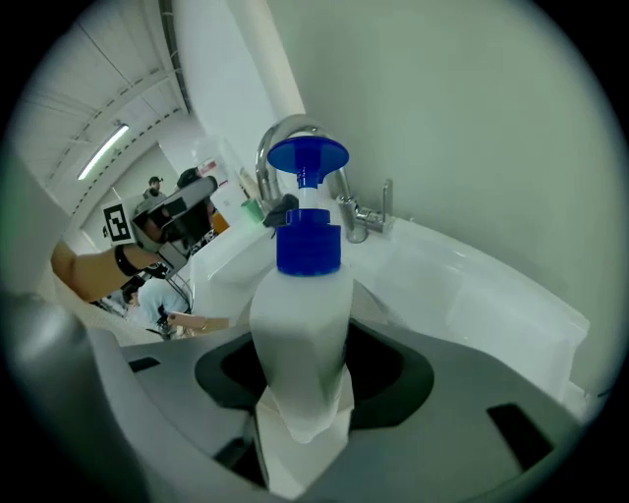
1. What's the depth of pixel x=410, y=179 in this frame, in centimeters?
30
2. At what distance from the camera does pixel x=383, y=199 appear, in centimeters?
21
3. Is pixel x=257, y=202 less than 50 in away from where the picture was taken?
Yes.
